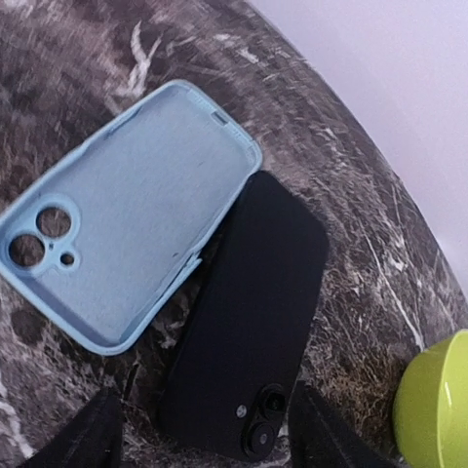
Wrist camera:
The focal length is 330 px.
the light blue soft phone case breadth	7.9 centimetres
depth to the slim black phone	14.3 centimetres
